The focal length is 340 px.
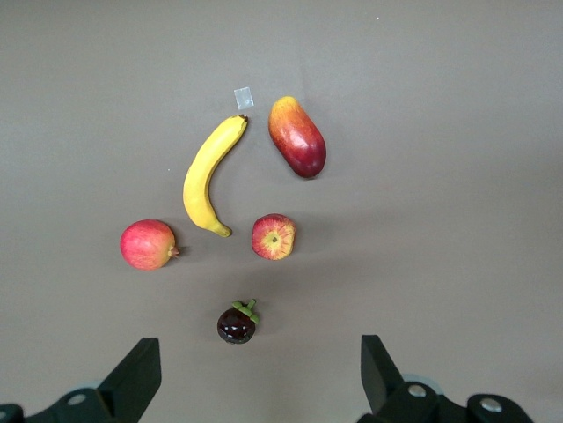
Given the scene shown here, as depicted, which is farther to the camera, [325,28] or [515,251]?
[515,251]

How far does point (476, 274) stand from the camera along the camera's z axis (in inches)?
22.38

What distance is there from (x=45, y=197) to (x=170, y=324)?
0.293 m

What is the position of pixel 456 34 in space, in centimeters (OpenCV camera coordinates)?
(25.5, -26.7, 50.1)

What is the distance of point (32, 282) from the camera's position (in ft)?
1.900

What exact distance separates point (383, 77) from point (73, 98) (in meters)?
0.476

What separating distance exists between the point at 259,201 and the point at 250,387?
0.339 metres

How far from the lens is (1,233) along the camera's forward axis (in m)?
0.563

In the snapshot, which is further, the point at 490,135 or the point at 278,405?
the point at 278,405

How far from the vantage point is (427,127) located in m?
0.525

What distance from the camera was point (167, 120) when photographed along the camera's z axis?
0.527 metres

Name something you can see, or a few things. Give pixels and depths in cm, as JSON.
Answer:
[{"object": "banana", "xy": [209, 175], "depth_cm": 52.1}, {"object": "apple", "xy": [273, 237], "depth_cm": 49.7}]

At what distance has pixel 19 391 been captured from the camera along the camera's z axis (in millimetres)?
619

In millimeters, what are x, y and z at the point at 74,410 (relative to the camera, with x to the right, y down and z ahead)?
(-61, 57, 98)

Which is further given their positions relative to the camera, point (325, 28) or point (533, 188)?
point (533, 188)

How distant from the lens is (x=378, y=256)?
1.850 feet

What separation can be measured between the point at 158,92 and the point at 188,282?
1.008ft

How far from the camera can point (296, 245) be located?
56.2 centimetres
